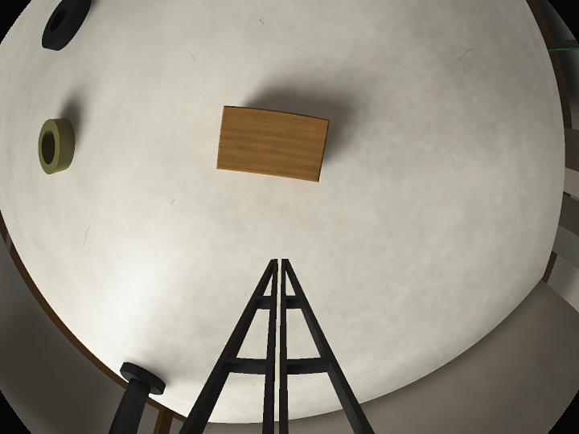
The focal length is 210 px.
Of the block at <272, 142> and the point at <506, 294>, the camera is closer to the block at <272, 142>.
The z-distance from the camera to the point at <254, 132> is 10 centimetres.
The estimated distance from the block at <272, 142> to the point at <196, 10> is 12 centimetres.
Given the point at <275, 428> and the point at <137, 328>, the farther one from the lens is the point at <275, 428>.
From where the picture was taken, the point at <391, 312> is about 18 centimetres away.
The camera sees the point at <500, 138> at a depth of 12 centimetres.
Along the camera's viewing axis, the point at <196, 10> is 8 centimetres out.
